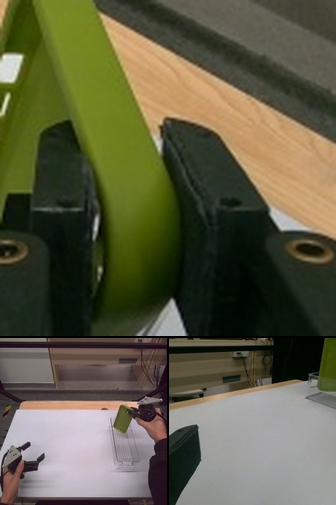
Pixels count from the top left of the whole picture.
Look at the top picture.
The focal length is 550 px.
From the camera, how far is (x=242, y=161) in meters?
0.364

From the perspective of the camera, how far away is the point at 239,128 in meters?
0.382

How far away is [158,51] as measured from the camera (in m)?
0.410

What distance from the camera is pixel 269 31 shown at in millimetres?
1503

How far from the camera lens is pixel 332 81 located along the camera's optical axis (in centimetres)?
144.3

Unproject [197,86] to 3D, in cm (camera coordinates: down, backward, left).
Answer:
(-5.9, -39.7, -1.9)

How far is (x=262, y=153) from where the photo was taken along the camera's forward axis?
1.226 feet

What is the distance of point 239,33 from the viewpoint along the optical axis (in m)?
1.467

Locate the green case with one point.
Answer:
[118, 174]

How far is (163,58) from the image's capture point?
40.6 centimetres

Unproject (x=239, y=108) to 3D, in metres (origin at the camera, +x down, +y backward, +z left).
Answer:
(-0.042, -0.394, -0.048)
